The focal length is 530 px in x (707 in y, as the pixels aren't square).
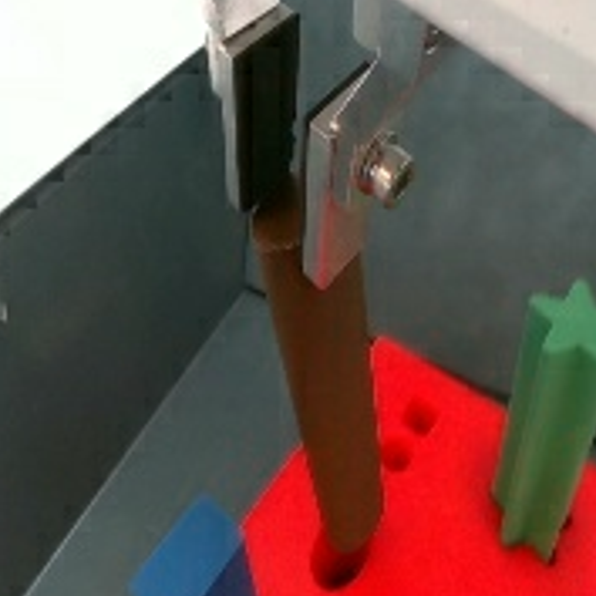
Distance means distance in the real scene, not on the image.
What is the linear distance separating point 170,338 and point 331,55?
0.703ft

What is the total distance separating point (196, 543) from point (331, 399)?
0.060m

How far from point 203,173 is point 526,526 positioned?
29.3cm

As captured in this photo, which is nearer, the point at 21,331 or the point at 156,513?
the point at 21,331

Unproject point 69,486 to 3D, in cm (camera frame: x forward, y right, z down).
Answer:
(33.7, -15.2, 9.4)

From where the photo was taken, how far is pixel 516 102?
36.6cm

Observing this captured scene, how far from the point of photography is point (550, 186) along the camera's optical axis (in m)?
0.356

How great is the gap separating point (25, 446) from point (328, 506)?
0.654ft

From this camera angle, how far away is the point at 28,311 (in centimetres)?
31.3

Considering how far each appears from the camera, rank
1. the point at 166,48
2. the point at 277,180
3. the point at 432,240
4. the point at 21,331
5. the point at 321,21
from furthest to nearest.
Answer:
the point at 166,48 > the point at 321,21 > the point at 432,240 > the point at 21,331 > the point at 277,180

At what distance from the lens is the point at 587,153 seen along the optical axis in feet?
1.137

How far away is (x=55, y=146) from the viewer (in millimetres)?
412

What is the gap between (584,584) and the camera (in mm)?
244

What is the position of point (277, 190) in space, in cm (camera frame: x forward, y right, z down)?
(15.9, -0.6, -2.4)

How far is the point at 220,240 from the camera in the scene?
17.27 inches

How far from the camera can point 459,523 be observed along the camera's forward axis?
26.7cm

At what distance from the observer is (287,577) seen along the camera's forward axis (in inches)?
10.14

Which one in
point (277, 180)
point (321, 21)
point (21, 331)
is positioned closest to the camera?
point (277, 180)

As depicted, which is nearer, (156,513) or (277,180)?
(277,180)

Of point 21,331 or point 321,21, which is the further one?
point 321,21

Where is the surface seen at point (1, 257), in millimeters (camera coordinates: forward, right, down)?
(298, -174, -18)

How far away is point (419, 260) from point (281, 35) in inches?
10.96

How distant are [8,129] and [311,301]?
0.324 metres
